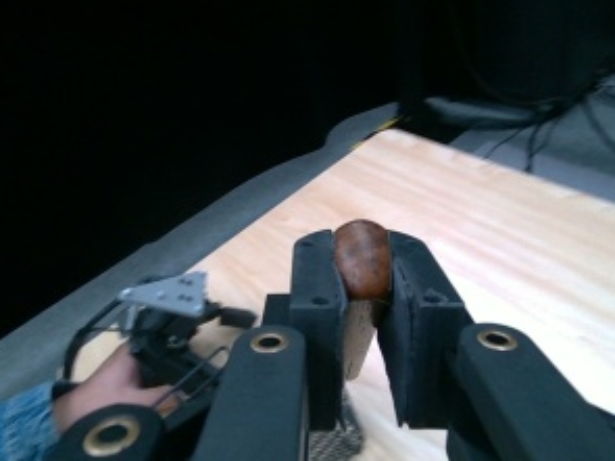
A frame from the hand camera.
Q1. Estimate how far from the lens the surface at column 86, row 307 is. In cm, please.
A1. About 149.3 centimetres.

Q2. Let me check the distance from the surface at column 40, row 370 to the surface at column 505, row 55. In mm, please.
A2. Roughly 1823 millimetres in a straight line.

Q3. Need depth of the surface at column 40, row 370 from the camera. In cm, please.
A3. About 134.6 centimetres.

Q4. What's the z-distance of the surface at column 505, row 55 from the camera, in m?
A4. The surface at column 505, row 55 sits about 1.578 metres away.

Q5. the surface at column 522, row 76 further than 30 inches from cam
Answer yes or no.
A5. Yes.

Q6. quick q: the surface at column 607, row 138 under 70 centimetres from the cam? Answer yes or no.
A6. No.

